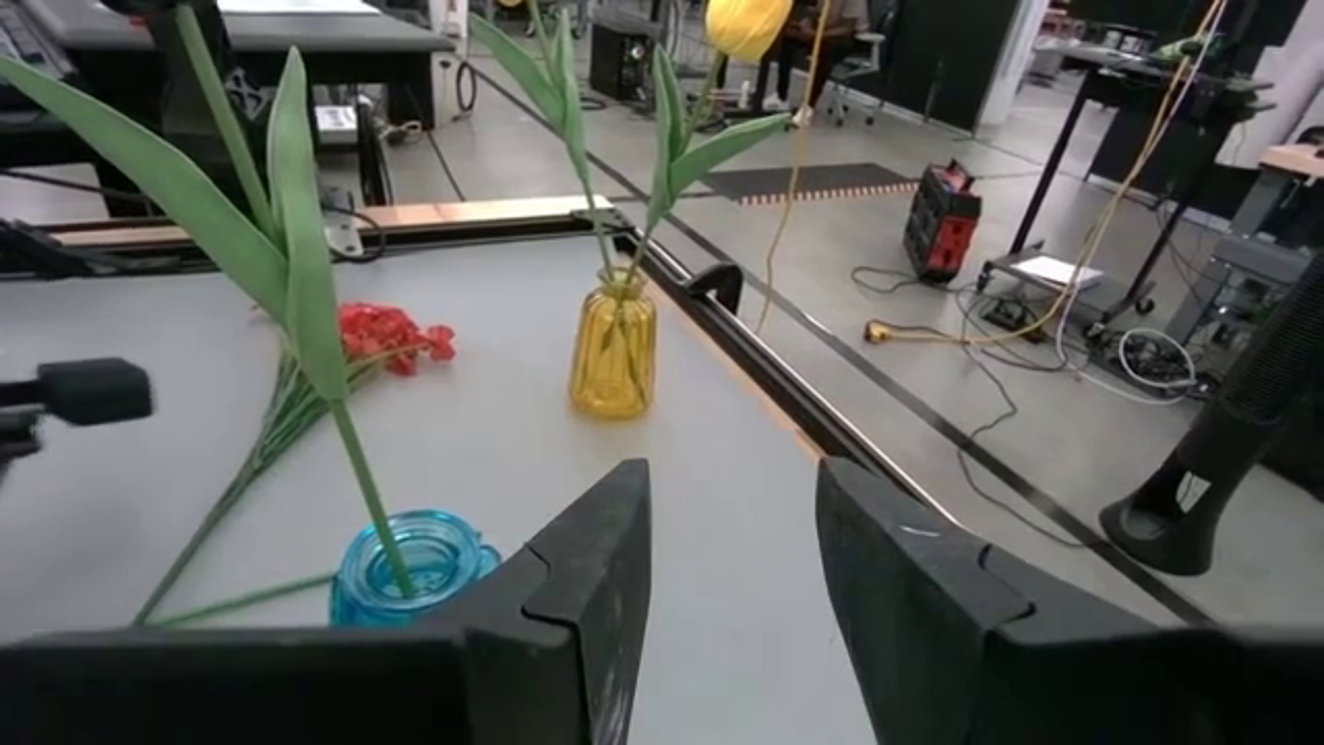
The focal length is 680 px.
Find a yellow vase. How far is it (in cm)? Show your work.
Pixel: (617, 317)
Edge pixels: (609, 417), (620, 269)
Size in pixels = √((620 - 609)² + (417 - 269)²) = 148 px
True size ≈ 11.3 cm
Depth = focal length · true size / size in pixels = 680 · 11.3 / 148 = 51.9 cm
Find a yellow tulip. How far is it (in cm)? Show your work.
Pixel: (747, 44)
Edge pixels: (706, 31), (780, 31)
Size in pixels = 780 - 706 = 74 px
True size ≈ 3.5 cm
Depth = focal length · true size / size in pixels = 680 · 3.5 / 74 = 32.2 cm
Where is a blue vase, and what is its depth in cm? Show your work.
Pixel: (447, 557)
Edge pixels: (330, 613), (467, 525)
Size in pixels = √((467 - 330)² + (613 - 525)²) = 163 px
True size ≈ 6.1 cm
Depth = focal length · true size / size in pixels = 680 · 6.1 / 163 = 25.4 cm
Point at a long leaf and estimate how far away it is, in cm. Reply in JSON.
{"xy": [139, 154], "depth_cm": 16.5}
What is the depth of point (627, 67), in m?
5.890
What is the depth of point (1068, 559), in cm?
185.5
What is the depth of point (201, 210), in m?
0.175
